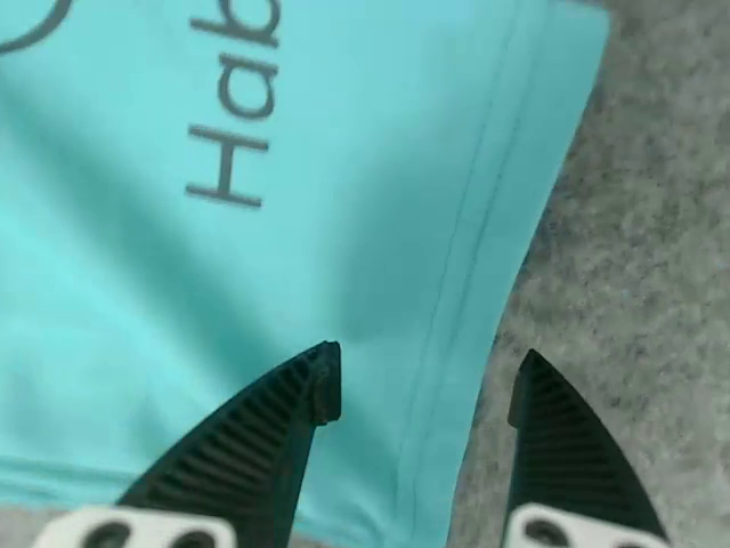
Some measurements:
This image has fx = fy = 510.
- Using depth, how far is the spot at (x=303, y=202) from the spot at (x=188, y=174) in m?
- 0.028 metres.
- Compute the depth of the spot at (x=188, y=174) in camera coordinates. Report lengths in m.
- 0.122 metres.
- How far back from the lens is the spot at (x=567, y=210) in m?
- 0.131 metres.
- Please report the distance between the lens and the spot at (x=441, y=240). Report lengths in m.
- 0.128 metres.
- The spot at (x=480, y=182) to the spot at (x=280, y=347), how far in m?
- 0.067 metres.
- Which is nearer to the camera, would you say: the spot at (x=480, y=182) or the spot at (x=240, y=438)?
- The spot at (x=240, y=438).
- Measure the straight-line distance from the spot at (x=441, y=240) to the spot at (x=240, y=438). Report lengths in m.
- 0.066 metres.
